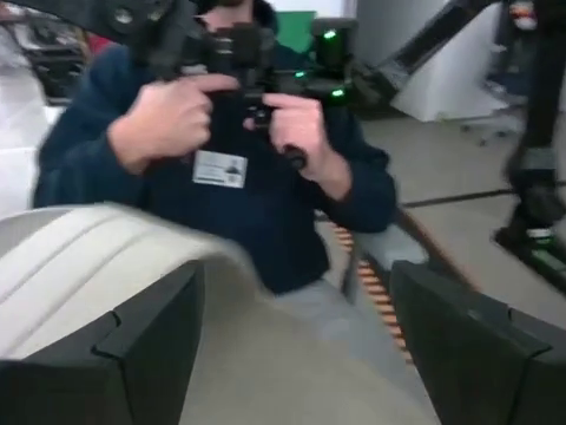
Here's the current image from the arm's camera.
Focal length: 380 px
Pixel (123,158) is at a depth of 44.8 cm.
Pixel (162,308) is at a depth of 7.4 cm.
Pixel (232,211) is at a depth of 74.8 cm.
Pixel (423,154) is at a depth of 333.5 cm.
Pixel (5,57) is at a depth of 430.9 cm.
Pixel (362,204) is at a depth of 71.1 cm.
